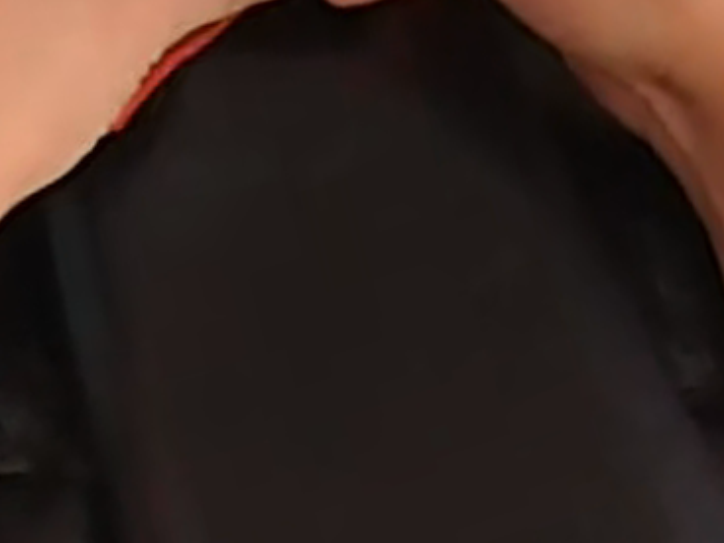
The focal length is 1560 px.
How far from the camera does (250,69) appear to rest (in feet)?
0.984

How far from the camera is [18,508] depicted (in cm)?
28.3

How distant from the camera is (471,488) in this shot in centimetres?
25.0

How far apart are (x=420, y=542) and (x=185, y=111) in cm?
9.6

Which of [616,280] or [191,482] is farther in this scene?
[616,280]

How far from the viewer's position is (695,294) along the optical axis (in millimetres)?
306

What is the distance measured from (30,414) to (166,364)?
0.116 ft

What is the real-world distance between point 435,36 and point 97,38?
85 mm

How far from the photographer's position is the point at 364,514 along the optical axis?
24.8 centimetres

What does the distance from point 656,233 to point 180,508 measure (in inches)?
4.50

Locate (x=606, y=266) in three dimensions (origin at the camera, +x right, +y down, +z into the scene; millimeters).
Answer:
(44, -1, 283)

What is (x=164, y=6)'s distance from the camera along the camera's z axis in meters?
0.275

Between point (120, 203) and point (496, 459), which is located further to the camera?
point (120, 203)

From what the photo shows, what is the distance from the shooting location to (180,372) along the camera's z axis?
0.262 m

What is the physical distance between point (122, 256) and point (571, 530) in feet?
0.301

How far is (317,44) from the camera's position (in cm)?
30.9

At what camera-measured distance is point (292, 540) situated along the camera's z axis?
24.6 centimetres

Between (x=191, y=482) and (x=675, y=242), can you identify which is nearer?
(x=191, y=482)

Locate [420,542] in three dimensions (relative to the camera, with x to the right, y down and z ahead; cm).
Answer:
(0.9, 4.3, 24.5)

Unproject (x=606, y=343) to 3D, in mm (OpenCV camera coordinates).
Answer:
(42, 12, 268)
